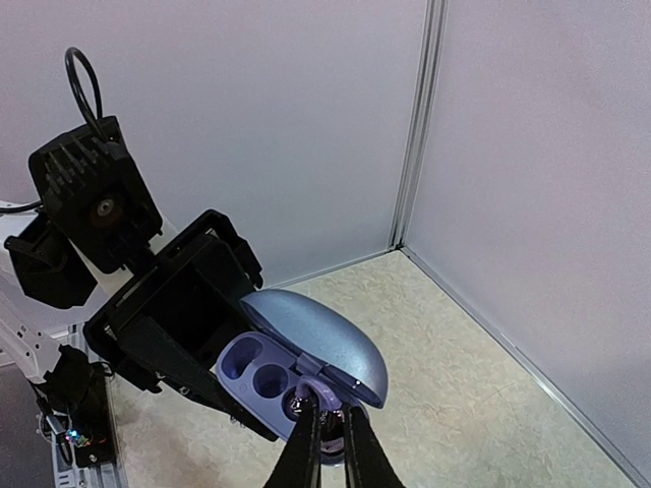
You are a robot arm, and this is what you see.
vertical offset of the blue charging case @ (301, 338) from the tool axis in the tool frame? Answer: 1.8 centimetres up.
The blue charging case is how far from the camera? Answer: 10.2 centimetres.
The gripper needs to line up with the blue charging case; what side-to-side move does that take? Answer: 0.9 centimetres to the left.
